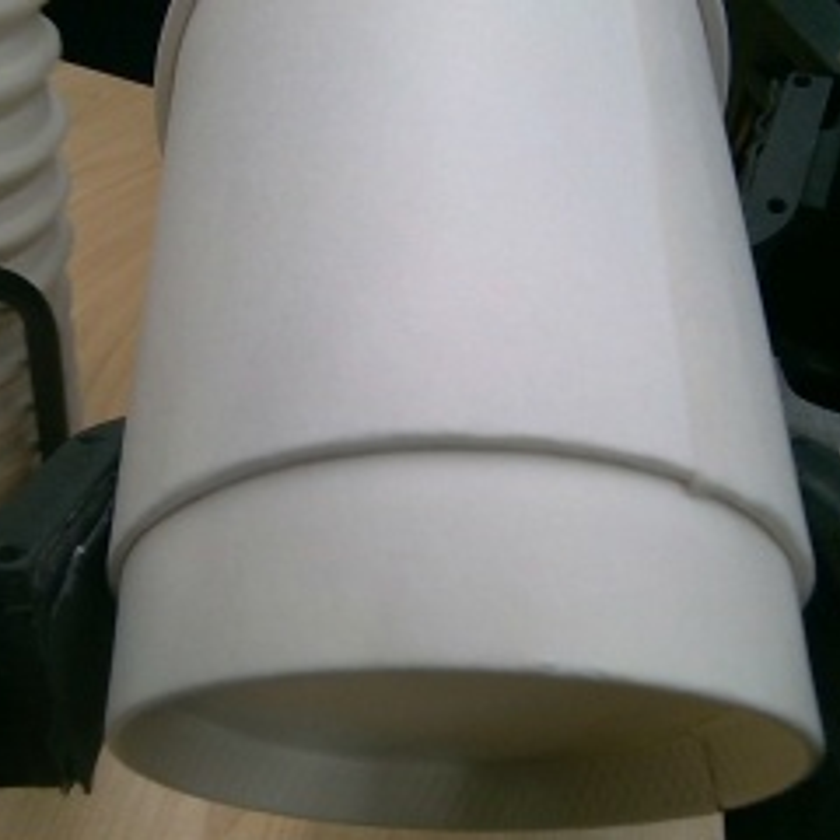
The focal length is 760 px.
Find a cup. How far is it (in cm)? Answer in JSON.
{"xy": [449, 383], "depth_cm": 5.7}
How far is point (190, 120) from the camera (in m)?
0.08
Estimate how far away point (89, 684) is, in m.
0.08
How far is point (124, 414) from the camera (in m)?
0.29
